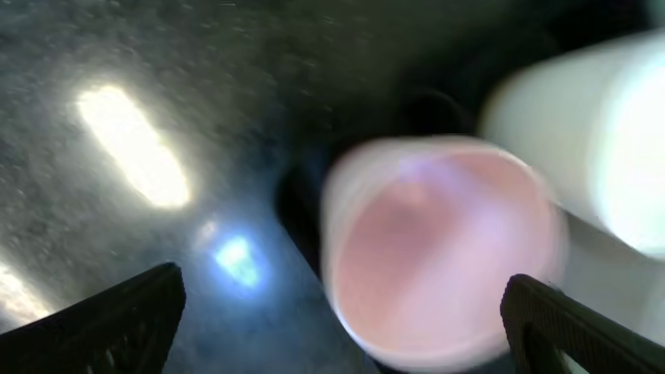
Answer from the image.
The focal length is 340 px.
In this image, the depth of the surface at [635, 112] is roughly 10.0 centimeters.
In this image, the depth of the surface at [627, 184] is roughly 10.6 centimeters.
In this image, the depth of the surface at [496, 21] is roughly 16.8 centimeters.
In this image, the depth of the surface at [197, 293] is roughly 17.9 centimeters.
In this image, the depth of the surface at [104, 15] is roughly 14.1 centimeters.
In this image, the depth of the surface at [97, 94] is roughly 14.8 centimeters.
